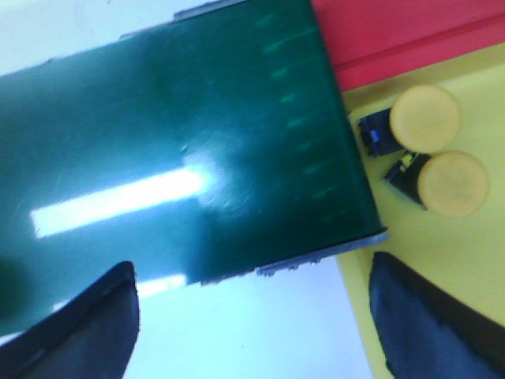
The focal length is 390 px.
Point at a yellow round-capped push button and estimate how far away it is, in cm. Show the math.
Pixel: (424, 120)
Edges: (400, 143), (449, 94)
Span in pixels = sqrt((449 - 400)^2 + (143 - 94)^2) = 69 px
Actual span: about 3.6 cm
Distance from the camera = focal length * actual span / span in pixels = 390 * 3.6 / 69 = 20.3 cm
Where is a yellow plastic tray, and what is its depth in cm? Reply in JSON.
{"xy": [458, 253], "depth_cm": 28.7}
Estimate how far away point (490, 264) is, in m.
0.287
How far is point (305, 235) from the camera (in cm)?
21.9
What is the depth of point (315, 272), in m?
0.288
